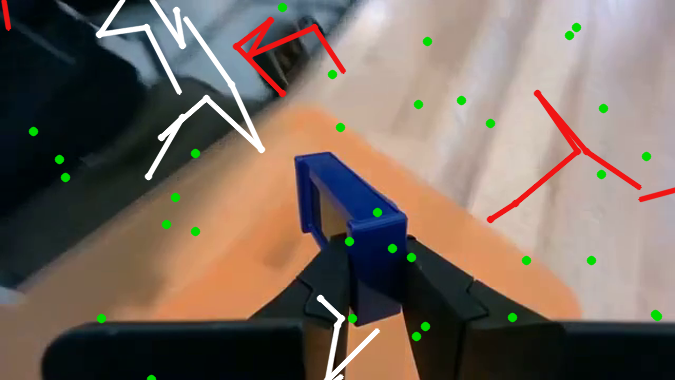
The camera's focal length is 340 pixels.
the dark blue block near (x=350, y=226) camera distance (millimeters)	84
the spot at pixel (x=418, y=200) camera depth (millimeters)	230
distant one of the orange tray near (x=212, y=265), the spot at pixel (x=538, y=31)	spot at pixel (x=538, y=31)
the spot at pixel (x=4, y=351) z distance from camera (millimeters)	182
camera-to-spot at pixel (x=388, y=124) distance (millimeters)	273
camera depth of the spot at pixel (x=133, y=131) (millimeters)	554
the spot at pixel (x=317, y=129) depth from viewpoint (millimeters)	261
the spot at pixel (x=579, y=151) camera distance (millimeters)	226
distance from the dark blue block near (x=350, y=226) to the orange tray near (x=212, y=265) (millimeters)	179
